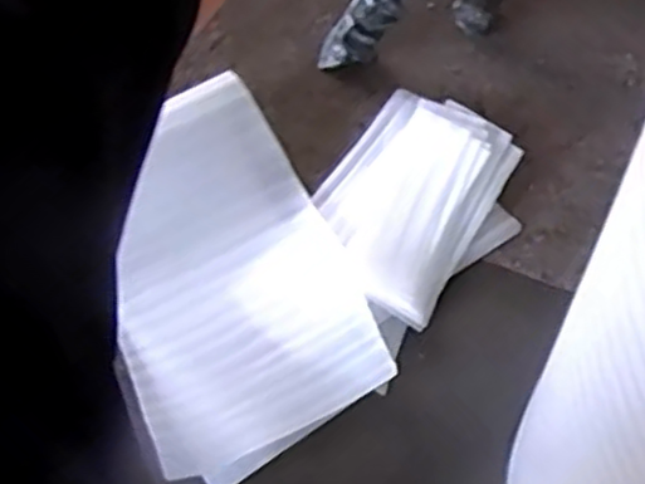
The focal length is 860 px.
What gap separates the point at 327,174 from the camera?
60.88 inches

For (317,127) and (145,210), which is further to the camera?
(317,127)

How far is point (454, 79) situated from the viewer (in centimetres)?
170.6

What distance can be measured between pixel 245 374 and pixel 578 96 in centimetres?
84.9

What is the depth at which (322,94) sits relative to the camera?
165.3cm

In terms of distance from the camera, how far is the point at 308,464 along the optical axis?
1372mm

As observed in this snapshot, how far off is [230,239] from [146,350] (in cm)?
24.0

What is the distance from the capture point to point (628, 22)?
164.0 cm

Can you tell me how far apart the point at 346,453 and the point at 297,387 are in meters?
0.130

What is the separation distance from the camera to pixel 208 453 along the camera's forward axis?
1.326 metres

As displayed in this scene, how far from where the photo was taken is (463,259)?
1533 mm

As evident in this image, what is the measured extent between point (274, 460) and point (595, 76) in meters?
0.956

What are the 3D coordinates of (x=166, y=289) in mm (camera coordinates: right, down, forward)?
(-263, 81, 1441)

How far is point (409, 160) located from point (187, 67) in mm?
463

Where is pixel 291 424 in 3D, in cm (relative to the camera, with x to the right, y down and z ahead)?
(-5.0, 29.1, 136.6)

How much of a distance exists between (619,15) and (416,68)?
1.280ft

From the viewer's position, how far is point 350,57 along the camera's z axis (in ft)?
5.310

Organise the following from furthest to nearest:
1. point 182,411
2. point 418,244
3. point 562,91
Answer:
point 562,91
point 418,244
point 182,411

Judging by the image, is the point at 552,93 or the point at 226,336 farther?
the point at 552,93

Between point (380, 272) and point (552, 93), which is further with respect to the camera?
point (552, 93)

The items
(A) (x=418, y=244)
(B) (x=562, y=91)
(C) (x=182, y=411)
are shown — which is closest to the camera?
(C) (x=182, y=411)

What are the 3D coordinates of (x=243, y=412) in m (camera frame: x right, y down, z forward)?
(-0.127, 0.274, 1.370)

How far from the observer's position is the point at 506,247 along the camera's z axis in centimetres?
156.1
